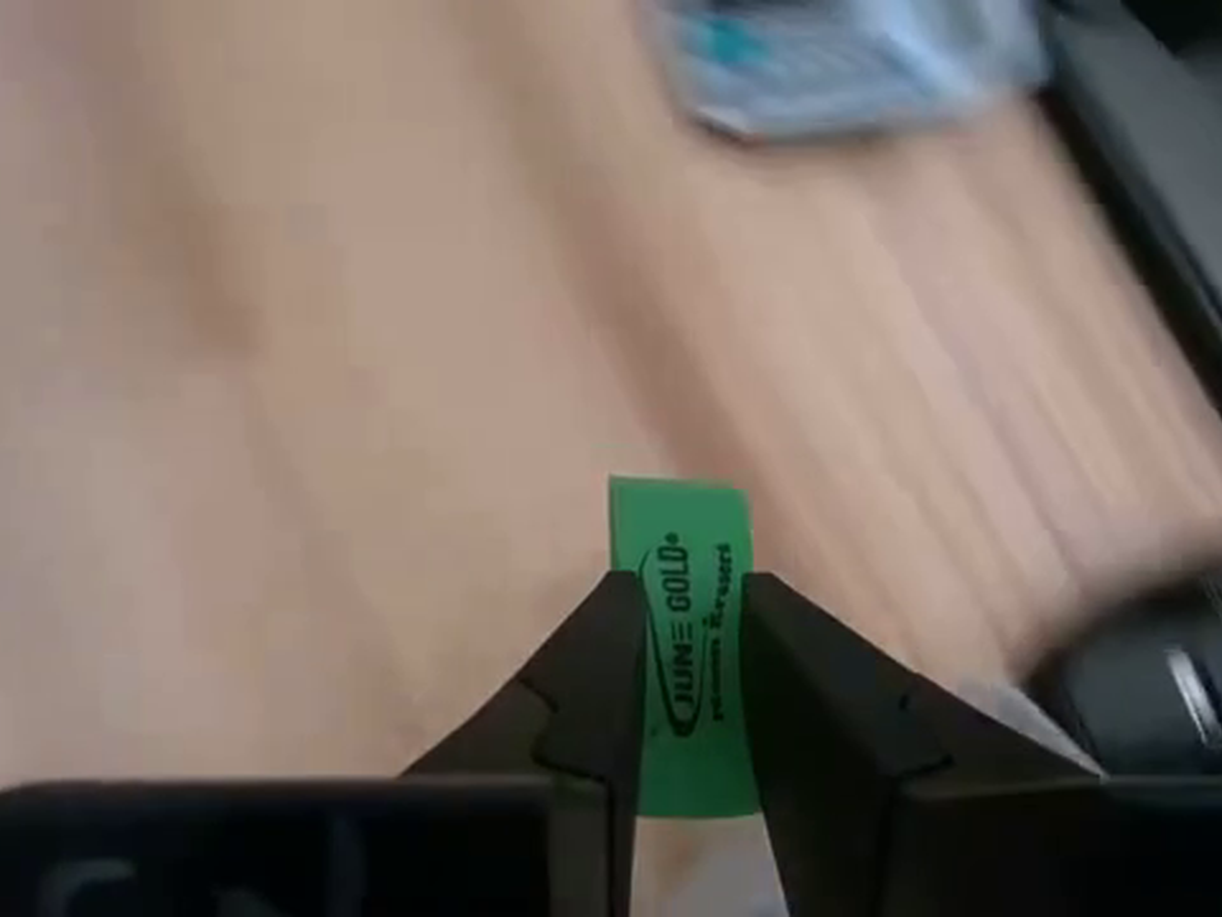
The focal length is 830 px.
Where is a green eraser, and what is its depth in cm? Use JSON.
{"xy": [678, 520], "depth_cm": 11.3}
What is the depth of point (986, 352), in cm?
35.7
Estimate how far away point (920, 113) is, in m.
0.35
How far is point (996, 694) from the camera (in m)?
0.31
